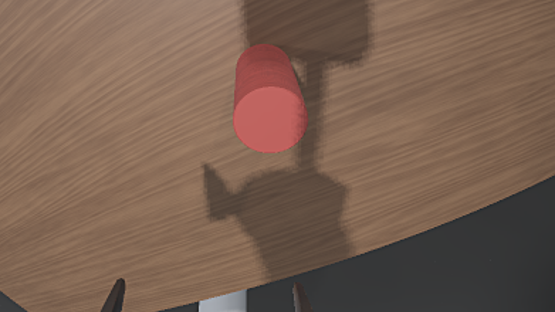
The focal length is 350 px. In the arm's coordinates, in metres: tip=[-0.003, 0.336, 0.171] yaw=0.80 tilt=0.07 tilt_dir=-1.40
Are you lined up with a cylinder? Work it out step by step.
Cylinder: pixel (267, 101)
Where the gripper would land: (226, 101)
Offset right in the picture ~ 0.025 m
Offset up in the picture ~ 0.041 m
Picture right, in the arm's axes = (cos(yaw), sin(yaw)) = (cos(0.80), sin(0.80)) = (0.697, 0.717)
Picture up, in the arm's axes = (-sin(yaw), cos(yaw)) = (-0.717, 0.697)
Move = offset right * picture right + offset up * picture up = 0.025 * (0.697, 0.717) + 0.041 * (-0.717, 0.697) = (-0.012, 0.047) m
New position = tip + move = (-0.003, 0.336) + (-0.012, 0.047) = (-0.015, 0.383) m
Distance to move = sqrt((-0.012)**2 + 0.047**2) = 0.049 m
Lined up (within 0.02 m)? 0.049 >= 0.02, so no
